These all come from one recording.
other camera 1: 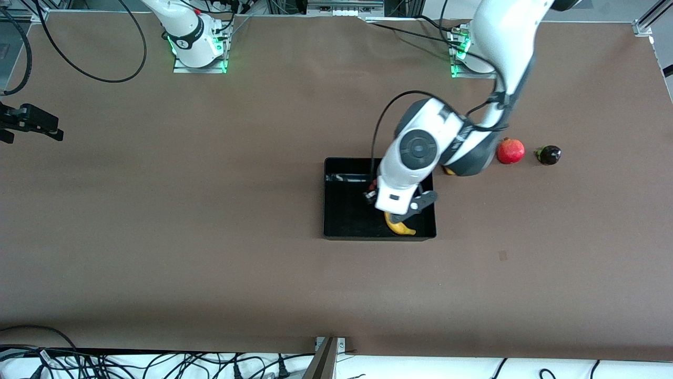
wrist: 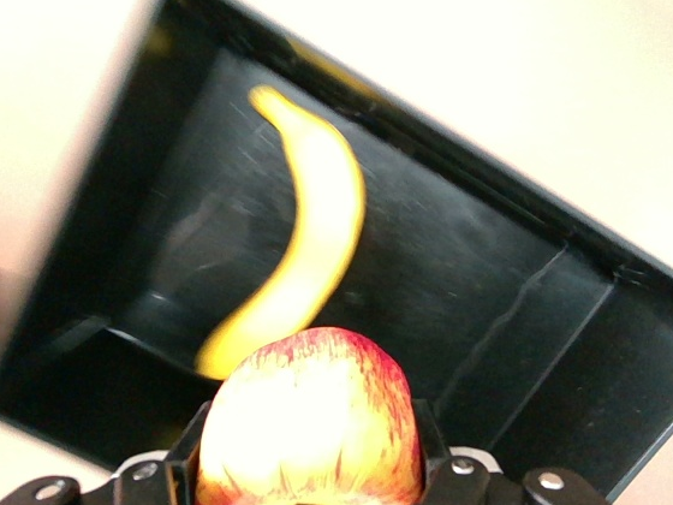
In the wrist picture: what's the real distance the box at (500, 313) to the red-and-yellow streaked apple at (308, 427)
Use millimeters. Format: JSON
{"answer_mm": 248}
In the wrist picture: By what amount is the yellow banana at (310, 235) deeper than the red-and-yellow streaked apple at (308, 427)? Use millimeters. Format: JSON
{"answer_mm": 168}
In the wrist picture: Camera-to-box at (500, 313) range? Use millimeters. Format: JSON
{"answer_mm": 329}
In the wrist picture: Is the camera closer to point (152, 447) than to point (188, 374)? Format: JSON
{"answer": true}
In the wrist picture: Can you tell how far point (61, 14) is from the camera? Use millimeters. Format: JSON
{"answer_mm": 288}
